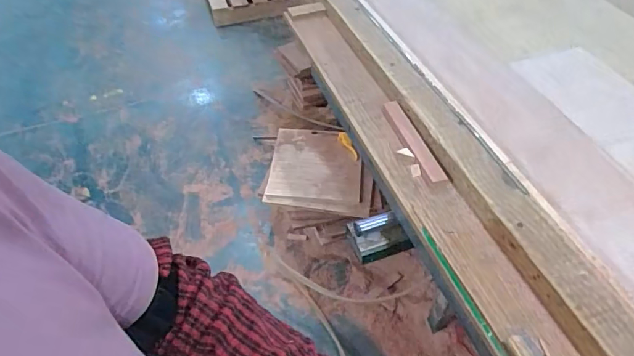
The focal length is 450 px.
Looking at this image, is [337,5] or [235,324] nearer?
[235,324]

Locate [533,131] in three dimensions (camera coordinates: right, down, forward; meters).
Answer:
(0.456, -0.098, 0.945)

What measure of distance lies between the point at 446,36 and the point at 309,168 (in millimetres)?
613

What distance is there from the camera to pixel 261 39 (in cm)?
253.6

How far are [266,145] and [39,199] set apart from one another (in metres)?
1.697

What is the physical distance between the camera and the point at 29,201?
253mm

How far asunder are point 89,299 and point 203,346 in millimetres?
123

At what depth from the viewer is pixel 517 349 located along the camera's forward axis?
1.959ft

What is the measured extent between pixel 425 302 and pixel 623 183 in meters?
0.798

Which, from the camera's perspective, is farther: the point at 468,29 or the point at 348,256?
the point at 348,256

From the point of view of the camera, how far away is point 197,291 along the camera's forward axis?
1.212 feet

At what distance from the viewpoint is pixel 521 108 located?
1006 mm

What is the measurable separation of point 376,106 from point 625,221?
0.493 meters

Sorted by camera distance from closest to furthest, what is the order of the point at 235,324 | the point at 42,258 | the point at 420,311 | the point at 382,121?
1. the point at 42,258
2. the point at 235,324
3. the point at 382,121
4. the point at 420,311

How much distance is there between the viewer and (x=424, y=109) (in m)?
0.897

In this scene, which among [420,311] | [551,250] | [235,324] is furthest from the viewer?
[420,311]

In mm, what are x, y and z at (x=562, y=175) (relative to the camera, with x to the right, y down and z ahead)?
(465, -4, 852)

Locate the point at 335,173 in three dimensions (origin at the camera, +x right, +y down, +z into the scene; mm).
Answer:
(64, -16, 1573)

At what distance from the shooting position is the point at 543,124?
0.943m

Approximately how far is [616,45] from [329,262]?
3.576 feet

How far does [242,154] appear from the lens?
75.00 inches

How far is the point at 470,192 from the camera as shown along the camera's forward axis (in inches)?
30.76
